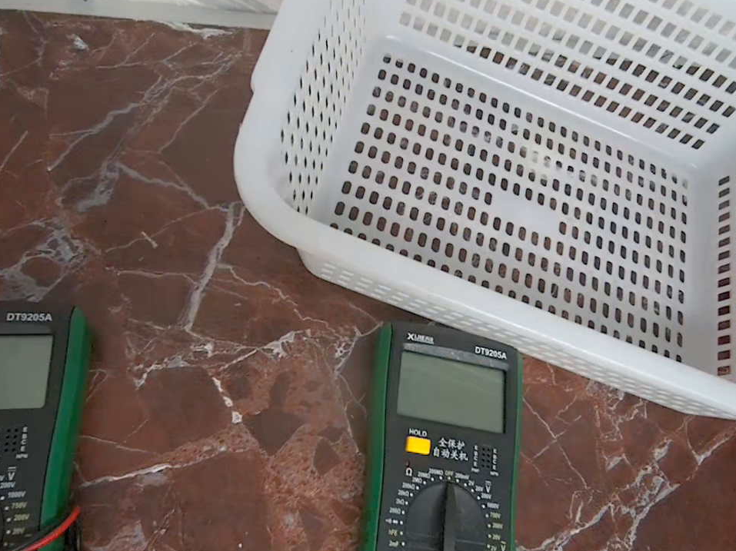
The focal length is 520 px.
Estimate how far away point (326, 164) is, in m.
0.337
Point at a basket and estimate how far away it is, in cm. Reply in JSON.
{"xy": [556, 141], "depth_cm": 39.0}
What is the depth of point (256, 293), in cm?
31.0
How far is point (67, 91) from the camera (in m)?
0.326
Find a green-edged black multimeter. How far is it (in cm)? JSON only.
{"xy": [448, 378], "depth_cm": 29.2}
